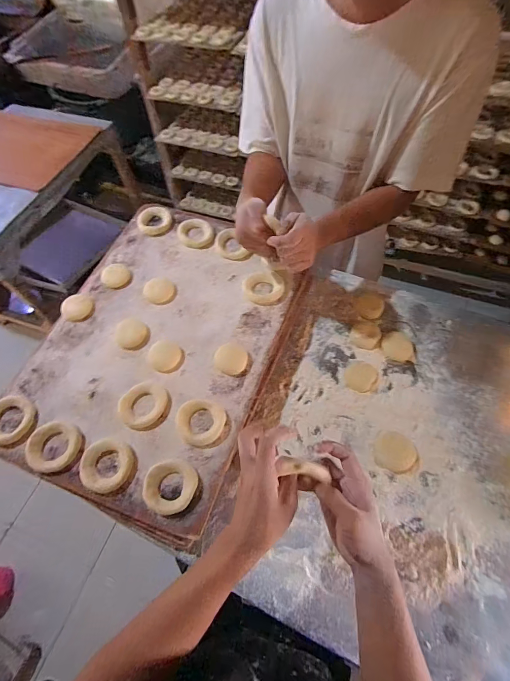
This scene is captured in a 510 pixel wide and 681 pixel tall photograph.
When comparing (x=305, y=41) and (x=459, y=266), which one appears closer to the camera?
(x=305, y=41)

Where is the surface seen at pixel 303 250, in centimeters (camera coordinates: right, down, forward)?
(8.3, -15.4, 57.2)

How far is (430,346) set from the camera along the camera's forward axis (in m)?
0.666

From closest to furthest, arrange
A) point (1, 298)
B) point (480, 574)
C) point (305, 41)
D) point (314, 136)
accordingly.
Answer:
1. point (480, 574)
2. point (305, 41)
3. point (314, 136)
4. point (1, 298)

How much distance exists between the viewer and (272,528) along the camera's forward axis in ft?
1.222

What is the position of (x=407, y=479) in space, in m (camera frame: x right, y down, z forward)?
(0.252, 0.229, 0.552)

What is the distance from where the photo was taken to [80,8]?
1.851 m

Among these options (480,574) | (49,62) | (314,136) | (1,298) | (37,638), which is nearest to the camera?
(480,574)

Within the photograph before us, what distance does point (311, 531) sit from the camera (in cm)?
52.4

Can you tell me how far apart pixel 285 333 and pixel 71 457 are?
44.2 cm

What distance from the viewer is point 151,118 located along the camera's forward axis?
154.8cm

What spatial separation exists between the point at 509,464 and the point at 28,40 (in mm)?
2613

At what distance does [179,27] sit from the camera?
128.2cm

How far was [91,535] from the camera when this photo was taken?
1.351 meters

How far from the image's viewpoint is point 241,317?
0.649 meters

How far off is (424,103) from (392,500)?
2.200ft

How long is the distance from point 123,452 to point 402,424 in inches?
18.68

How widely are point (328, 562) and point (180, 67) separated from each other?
6.678 feet

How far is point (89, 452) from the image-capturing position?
53.2 centimetres

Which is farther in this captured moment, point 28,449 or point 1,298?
point 1,298

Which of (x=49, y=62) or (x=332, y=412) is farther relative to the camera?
(x=49, y=62)

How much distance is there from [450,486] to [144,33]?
178.9cm

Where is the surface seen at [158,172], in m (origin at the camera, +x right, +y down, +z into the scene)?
(-0.535, -0.936, 1.863)
